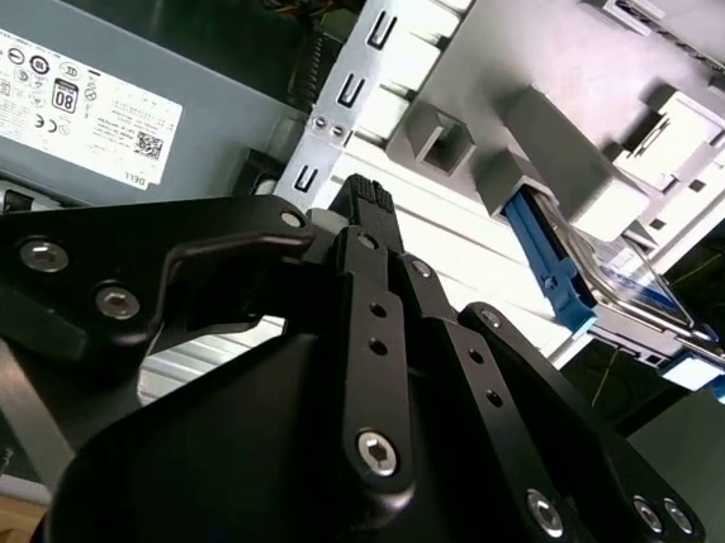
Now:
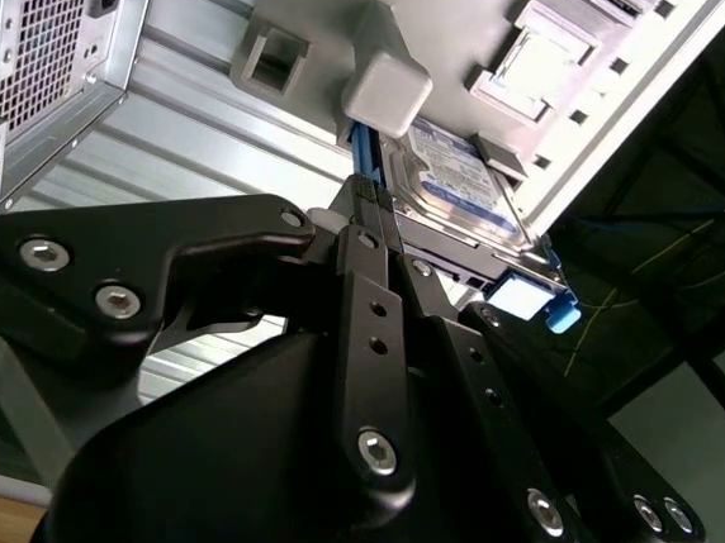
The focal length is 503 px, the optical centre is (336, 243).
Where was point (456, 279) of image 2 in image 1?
[638, 356]
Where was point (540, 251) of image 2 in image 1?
[700, 327]
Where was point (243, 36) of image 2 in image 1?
[407, 117]
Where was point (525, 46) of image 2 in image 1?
[665, 130]
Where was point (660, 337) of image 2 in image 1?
hidden
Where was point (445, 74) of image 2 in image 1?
hidden
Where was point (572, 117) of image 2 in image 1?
[690, 185]
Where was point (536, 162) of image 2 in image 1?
[652, 224]
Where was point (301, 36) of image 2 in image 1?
[459, 118]
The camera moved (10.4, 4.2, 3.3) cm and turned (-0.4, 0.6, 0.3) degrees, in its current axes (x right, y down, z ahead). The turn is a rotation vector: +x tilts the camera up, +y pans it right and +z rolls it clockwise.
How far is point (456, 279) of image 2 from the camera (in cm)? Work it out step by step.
In image 1: (638, 356)
Lens distortion: small
Without the rotation = (638, 356) rotated by (0.4, -0.6, -0.3) degrees = (631, 350)
Disparity in x = 631 - 456 = 175 px
Pixels from centre = 631 - 336 = 295 px
Depth = (focal length * move right - pixels from centre * move ahead) / disparity = (503 * 10.4 - 295 * 3.3) / 175 = (5231.2 - 973.5) / 175 = 4257.7 / 175 = 24.3 cm
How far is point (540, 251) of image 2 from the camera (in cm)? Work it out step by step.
In image 1: (700, 327)
Lens distortion: small
Without the rotation = (700, 327) rotated by (0.4, -0.6, -0.3) degrees = (692, 321)
Disparity in x = 692 - 540 = 152 px
Pixels from centre = 692 - 336 = 356 px
Depth = (focal length * move right - pixels from centre * move ahead) / disparity = (503 * 10.4 - 356 * 3.3) / 152 = (5231.2 - 1174.8) / 152 = 4056.4 / 152 = 26.7 cm
